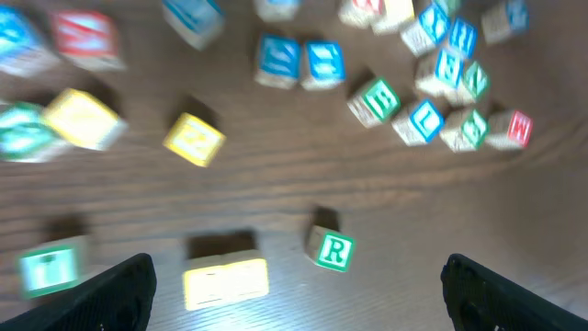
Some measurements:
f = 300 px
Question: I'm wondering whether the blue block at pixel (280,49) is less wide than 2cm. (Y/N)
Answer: N

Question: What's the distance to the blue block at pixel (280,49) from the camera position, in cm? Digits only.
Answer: 24.7

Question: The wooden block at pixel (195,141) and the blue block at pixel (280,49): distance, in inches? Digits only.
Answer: 4.0

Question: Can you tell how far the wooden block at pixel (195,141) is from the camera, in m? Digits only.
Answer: 0.226

